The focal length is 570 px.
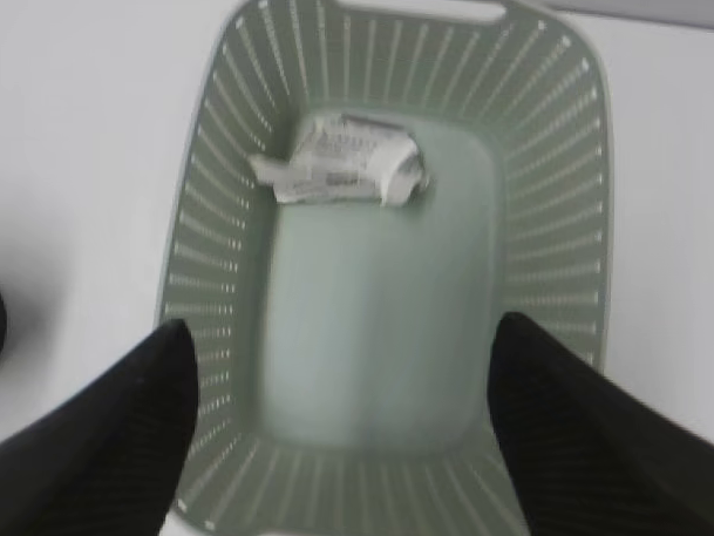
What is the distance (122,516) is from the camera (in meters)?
0.086

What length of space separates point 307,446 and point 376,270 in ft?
0.283

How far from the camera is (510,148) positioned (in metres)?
0.271

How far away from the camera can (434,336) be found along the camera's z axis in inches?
11.03

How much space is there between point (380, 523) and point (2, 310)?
198 millimetres

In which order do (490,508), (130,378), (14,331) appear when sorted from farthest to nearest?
(14,331)
(490,508)
(130,378)

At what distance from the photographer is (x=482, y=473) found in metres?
0.240

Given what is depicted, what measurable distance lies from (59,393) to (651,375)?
28.4 cm

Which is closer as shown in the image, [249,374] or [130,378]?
[130,378]

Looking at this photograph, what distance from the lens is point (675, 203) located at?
0.951 ft

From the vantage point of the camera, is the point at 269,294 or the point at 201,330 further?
the point at 269,294

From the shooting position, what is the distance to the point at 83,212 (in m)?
0.277

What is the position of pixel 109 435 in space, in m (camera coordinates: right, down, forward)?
(-0.034, 0.023, 0.081)

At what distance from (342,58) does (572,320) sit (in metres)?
0.145

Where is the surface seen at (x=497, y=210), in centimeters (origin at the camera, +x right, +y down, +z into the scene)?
(6.9, -2.8, 28.0)

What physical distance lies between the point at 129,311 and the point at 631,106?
268mm

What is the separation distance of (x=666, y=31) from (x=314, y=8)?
0.192 metres

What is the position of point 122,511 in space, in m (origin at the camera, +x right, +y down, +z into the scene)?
(-0.034, 0.035, 0.086)

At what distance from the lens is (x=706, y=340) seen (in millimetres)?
288

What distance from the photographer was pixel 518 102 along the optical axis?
25.5 cm

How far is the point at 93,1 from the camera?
0.283 meters

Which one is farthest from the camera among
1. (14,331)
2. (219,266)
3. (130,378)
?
(14,331)

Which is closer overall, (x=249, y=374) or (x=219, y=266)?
(x=219, y=266)
